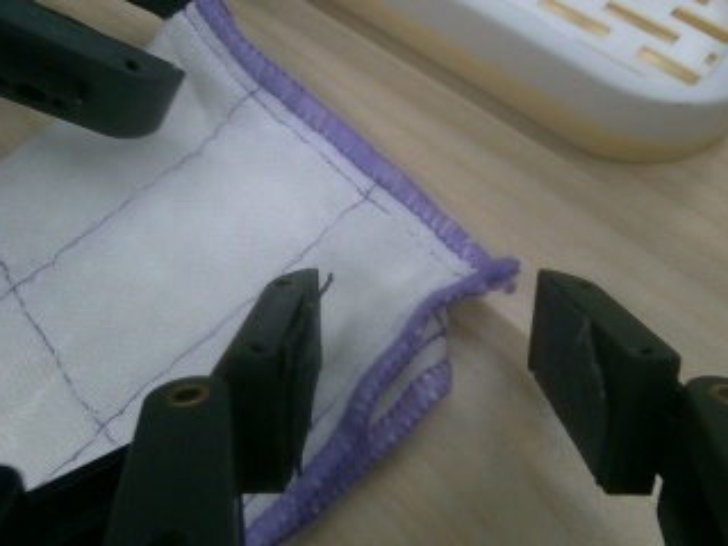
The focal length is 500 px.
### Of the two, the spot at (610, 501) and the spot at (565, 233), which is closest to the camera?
the spot at (610, 501)

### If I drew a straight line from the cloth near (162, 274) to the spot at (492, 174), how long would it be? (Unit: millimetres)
90 mm

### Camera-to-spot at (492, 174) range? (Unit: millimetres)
136 mm

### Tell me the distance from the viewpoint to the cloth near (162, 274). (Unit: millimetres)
121 mm

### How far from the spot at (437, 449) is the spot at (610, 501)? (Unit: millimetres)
39 mm

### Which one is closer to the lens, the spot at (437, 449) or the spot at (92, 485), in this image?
the spot at (92, 485)

